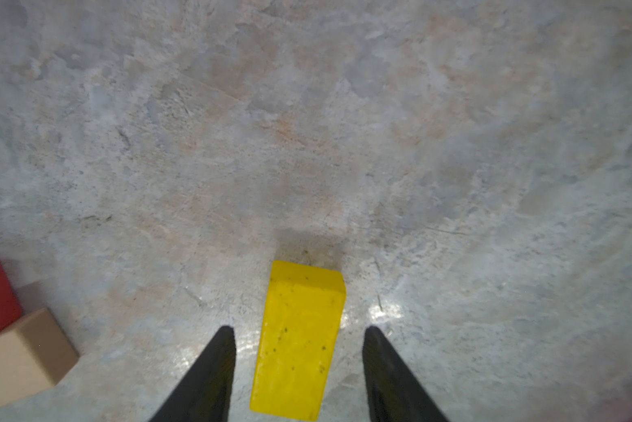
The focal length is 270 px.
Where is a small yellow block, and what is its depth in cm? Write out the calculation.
Position in the image: (306, 291)
Opposite edges: (261, 335), (333, 348)
Span in the image = sqrt((333 - 261)**2 + (348 - 335)**2) = 73 px
Real span ~ 2.9 cm
Distance = focal length * real span / span in the image = 270 * 2.9 / 73 = 10.7 cm
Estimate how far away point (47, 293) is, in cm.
12.6
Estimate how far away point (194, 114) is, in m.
0.107
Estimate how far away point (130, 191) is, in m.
0.115
